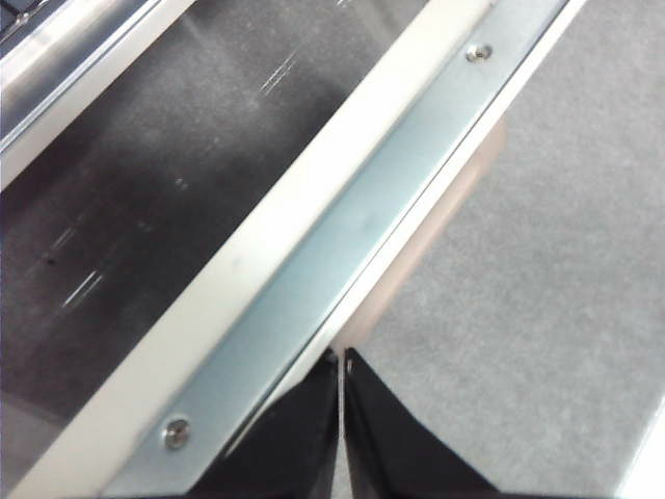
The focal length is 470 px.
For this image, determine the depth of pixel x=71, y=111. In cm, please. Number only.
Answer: 19.7
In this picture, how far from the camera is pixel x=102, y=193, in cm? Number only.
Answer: 22.5
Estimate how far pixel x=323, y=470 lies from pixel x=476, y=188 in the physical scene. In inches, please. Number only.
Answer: 7.1
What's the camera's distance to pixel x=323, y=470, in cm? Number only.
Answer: 9.3
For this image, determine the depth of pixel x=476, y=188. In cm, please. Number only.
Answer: 24.1
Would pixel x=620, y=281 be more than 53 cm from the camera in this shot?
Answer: No.
